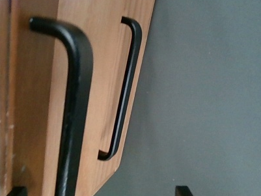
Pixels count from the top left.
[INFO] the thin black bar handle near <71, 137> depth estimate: 13.0 cm
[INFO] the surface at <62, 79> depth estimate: 17.3 cm
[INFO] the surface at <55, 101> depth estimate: 17.2 cm
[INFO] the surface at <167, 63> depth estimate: 39.0 cm
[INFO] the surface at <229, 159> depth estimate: 38.4 cm
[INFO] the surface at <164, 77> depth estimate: 39.7 cm
